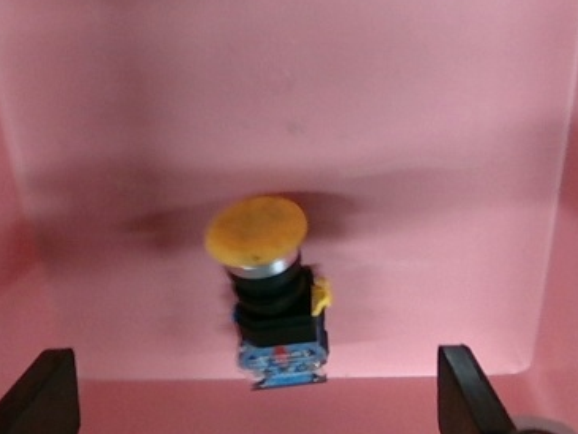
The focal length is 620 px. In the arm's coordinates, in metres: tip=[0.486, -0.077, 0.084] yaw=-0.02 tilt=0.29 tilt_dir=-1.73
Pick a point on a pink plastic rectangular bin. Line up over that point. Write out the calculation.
Pink plastic rectangular bin: at (464, 0)
Spot straight below the gripper: (275, 218)
Gap right in the picture ~ 0.067 m
Gap up in the picture ~ 0.077 m
Picture right, in the arm's axes = (cos(yaw), sin(yaw)) = (cos(-0.02), sin(-0.02)) = (1.000, -0.020)
Picture up, in the arm's axes = (-sin(yaw), cos(yaw)) = (0.020, 1.000)
Move = gap right * picture right + gap up * picture up = 0.067 * (1.000, -0.020) + 0.077 * (0.020, 1.000) = (0.069, 0.076) m
Goal = tip + move = (0.486, -0.077) + (0.069, 0.076) = (0.555, -0.001) m
Distance to move = sqrt(0.069**2 + 0.076**2) = 0.103 m
Lined up before moving (within 0.02 m)? 0.103 >= 0.02, so no
